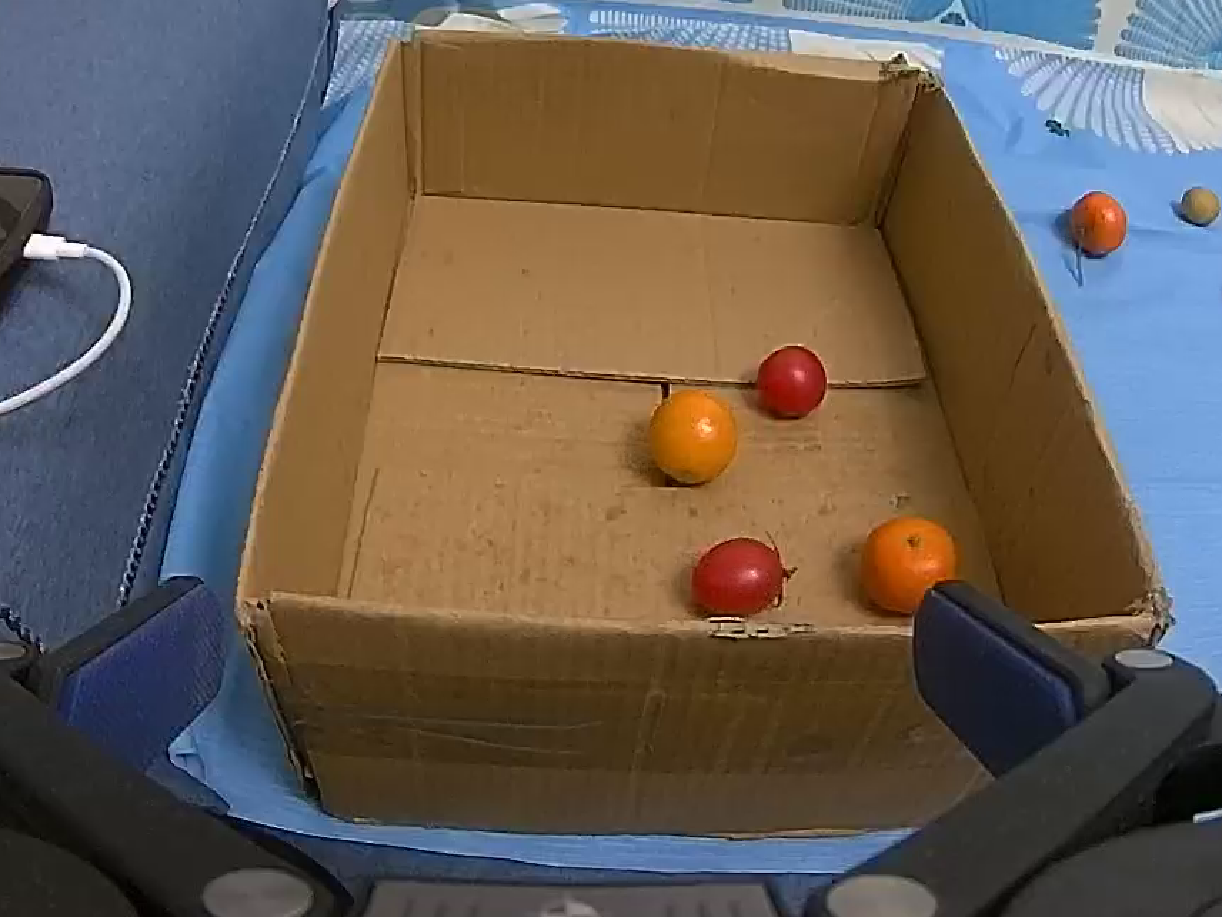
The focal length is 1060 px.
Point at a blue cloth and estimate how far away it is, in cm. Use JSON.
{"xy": [147, 57], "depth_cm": 48.0}
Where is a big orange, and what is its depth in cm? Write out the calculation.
Pixel: (908, 553)
Opposite edges: (866, 596), (941, 526)
Size in pixels = sqrt((941 - 866)**2 + (596 - 526)**2) = 103 px
True size ~ 4.0 cm
Distance = focal length * true size / size in pixels = 1060 * 4.0 / 103 = 41.2 cm
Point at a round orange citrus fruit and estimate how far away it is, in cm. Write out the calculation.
Pixel: (694, 437)
Opposite edges: (693, 390), (693, 483)
Size in pixels = 483 - 390 = 93 px
True size ~ 3.9 cm
Distance = focal length * true size / size in pixels = 1060 * 3.9 / 93 = 44.5 cm
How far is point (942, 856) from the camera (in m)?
0.06
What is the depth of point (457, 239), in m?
0.56
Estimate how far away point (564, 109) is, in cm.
54.9
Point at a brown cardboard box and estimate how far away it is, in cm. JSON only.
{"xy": [568, 232], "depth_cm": 57.0}
